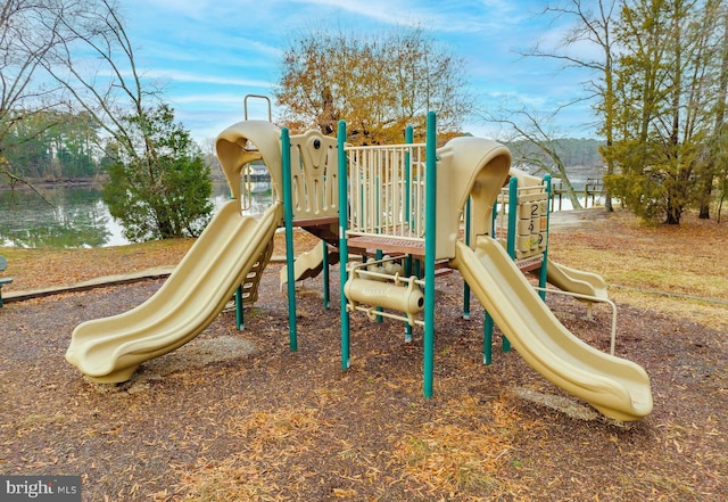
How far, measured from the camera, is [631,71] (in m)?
14.5

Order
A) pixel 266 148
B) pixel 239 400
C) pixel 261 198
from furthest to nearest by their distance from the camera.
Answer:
1. pixel 261 198
2. pixel 266 148
3. pixel 239 400

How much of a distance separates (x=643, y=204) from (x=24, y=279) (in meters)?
16.1

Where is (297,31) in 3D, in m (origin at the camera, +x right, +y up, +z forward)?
(-2.32, 7.67, 16.19)

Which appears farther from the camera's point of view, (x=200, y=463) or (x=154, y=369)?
(x=154, y=369)

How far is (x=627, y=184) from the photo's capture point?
561 inches

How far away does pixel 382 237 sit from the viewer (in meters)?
4.31

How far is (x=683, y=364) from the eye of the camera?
455 cm

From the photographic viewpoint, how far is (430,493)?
107 inches

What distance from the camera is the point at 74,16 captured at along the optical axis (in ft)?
42.3

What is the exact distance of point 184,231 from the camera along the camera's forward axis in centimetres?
1439

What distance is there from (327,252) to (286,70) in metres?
11.2

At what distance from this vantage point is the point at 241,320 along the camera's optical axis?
5766 millimetres

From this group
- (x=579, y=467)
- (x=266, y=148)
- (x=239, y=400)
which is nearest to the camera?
(x=579, y=467)

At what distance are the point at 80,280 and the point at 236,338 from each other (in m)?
4.78

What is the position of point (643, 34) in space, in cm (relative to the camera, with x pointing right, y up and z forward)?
(895, 693, 1486)

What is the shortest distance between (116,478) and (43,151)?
2769cm

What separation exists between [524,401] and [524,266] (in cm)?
158

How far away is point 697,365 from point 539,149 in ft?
68.2

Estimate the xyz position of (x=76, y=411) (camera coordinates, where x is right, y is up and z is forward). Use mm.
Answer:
(-2315, -1293, 3736)

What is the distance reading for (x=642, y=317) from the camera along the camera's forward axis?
19.8 feet

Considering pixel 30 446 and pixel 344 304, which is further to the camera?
pixel 344 304

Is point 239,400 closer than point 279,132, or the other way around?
point 239,400
